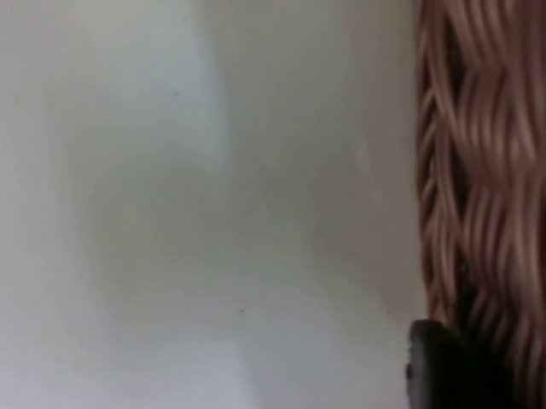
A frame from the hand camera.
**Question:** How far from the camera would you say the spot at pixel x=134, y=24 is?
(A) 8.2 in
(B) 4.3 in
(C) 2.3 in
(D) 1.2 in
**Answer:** B

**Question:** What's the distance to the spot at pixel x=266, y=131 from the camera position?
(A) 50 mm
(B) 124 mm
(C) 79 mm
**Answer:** B

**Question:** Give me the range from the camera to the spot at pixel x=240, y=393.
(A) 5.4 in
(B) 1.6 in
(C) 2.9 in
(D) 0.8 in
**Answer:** A

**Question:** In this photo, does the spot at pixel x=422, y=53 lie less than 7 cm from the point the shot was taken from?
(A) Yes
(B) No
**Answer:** B

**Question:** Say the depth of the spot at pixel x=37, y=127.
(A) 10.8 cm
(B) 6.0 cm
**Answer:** A

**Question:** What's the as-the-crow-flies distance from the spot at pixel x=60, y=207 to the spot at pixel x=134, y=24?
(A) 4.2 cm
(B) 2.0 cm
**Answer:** A

